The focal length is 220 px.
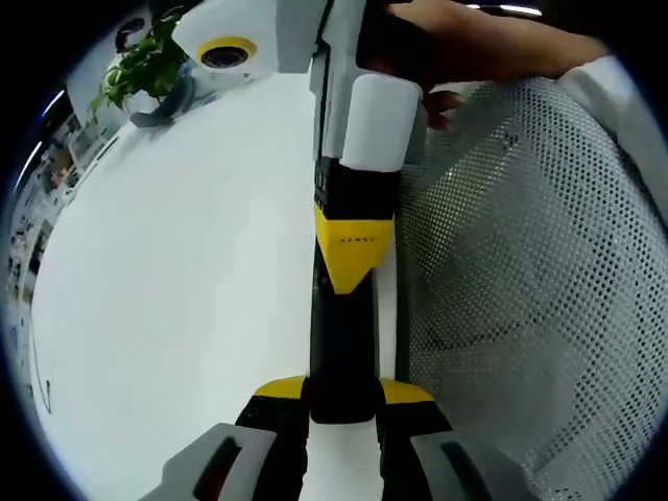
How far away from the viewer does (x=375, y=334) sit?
111 millimetres

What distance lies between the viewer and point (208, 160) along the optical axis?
0.217 m

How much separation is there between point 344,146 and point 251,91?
18.35 inches

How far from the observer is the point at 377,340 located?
11.3 cm

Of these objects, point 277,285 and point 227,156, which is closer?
point 277,285

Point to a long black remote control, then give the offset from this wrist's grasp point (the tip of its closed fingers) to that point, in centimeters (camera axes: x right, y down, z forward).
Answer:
[340, 350], offset (0.1, -0.8, -1.8)

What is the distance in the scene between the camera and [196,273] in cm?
15.4

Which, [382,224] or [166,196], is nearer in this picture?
[382,224]

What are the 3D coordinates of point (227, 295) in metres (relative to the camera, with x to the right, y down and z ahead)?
(-0.087, 0.022, 0.147)

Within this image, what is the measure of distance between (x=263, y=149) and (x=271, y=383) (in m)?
0.238

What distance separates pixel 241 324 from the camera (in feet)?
0.454

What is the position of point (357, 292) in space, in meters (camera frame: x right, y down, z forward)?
(0.007, 0.014, 0.117)

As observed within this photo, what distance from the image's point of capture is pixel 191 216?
0.179 m

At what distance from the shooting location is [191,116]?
0.968 feet

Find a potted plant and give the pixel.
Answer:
[145, 63]

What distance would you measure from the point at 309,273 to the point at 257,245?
50 millimetres

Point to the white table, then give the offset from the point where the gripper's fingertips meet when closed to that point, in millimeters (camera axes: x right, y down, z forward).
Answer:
(179, 261), offset (-146, -55, 34)

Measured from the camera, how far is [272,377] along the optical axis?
12.4cm

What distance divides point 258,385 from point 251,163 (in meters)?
0.215

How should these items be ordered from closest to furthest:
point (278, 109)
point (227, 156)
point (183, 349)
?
point (183, 349)
point (227, 156)
point (278, 109)
